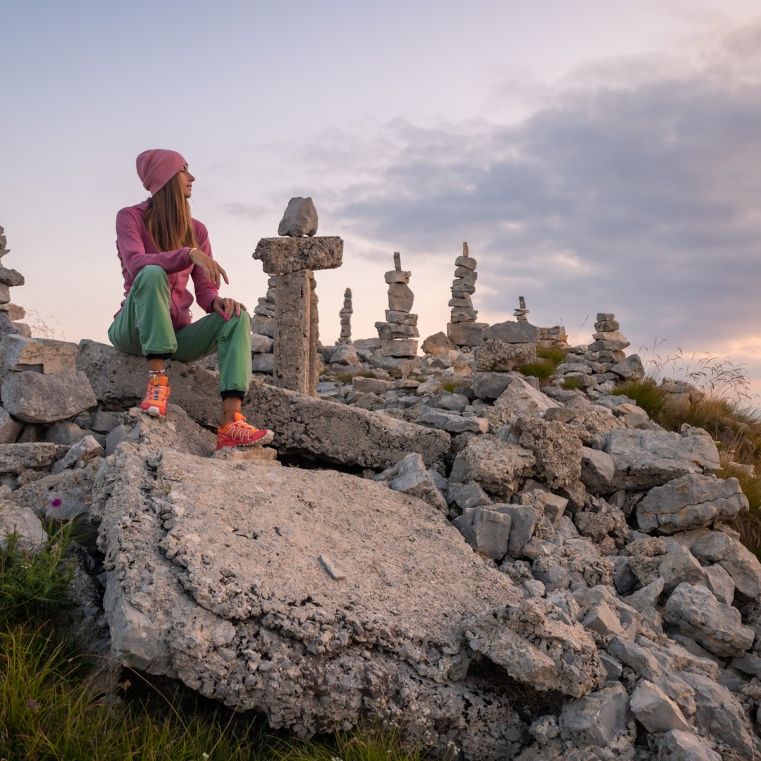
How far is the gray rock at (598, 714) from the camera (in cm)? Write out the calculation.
Edge pixels: (559, 716), (629, 715)
Physical span: about 28.5 cm
Span in the image = sqrt((629 - 559)^2 + (716 - 715)^2) = 70 px
Focal length: about 740 px
Distance = focal length * physical span / span in the image = 740 * 28.5 / 70 = 301.3 cm
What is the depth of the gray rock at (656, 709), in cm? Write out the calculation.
Edge pixels: (641, 679), (690, 731)
Physical span: about 29.1 cm
Span in the image = sqrt((690 - 641)^2 + (731 - 679)^2) = 71 px
Distance = focal length * physical span / span in the image = 740 * 29.1 / 71 = 303.3 cm
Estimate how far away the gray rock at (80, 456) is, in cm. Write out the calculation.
Edge pixels: (52, 472), (98, 442)
Physical span: about 35.5 cm
Span in the image = sqrt((98 - 52)^2 + (472 - 442)^2) = 55 px
Distance = focal length * physical span / span in the image = 740 * 35.5 / 55 = 477.6 cm
